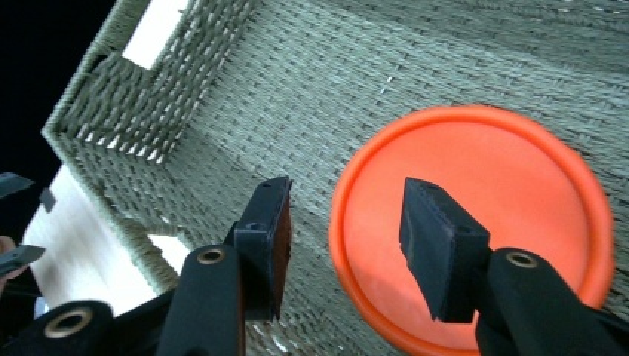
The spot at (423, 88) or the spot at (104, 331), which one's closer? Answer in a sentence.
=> It looks like the spot at (104, 331) is nearer.
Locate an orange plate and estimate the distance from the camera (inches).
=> (518, 193), 7 in
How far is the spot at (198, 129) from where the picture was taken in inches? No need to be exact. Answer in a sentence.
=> It's roughly 14 in from the lens.
